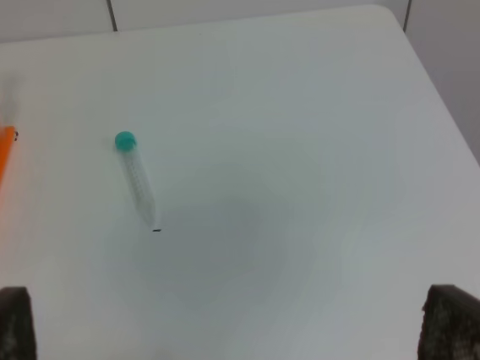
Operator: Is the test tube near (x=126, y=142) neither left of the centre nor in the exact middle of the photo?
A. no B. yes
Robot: A
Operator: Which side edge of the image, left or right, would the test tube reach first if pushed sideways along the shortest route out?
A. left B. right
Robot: A
